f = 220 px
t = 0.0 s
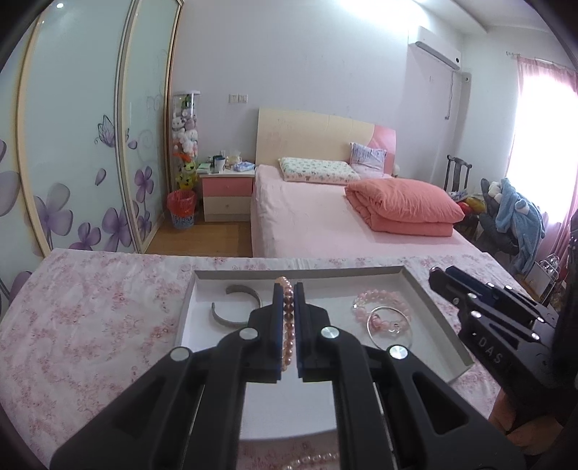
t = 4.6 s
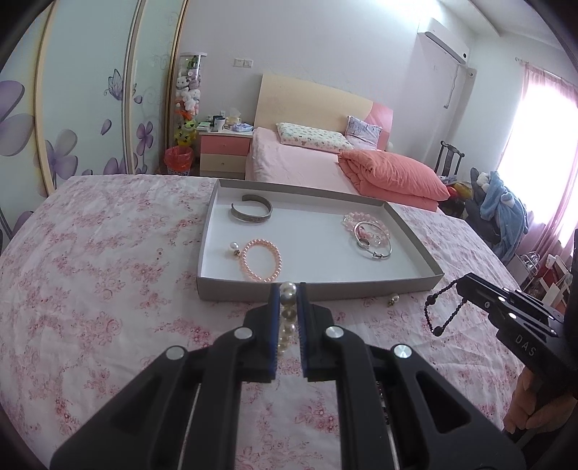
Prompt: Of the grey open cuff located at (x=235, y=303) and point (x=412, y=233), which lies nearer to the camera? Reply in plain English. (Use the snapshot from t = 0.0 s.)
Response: The grey open cuff located at (x=235, y=303) sits closer.

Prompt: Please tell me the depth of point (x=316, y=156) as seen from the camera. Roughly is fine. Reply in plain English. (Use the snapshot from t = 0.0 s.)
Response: 207 cm from the camera.

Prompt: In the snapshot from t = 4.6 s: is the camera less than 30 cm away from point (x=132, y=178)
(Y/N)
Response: N

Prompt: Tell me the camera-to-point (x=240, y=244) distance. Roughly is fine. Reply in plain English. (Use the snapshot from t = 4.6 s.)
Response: Maybe 28 cm.

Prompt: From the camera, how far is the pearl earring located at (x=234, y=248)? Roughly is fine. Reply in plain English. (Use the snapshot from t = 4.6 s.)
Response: Estimated at 26 cm.

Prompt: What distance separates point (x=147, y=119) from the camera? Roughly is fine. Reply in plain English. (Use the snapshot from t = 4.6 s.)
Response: Approximately 131 cm.

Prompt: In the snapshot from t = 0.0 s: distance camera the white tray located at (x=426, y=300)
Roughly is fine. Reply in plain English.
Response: Somewhere near 27 cm.

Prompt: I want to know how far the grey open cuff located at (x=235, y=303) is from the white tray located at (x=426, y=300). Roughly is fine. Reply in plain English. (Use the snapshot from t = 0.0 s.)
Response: It comes to 27 cm.

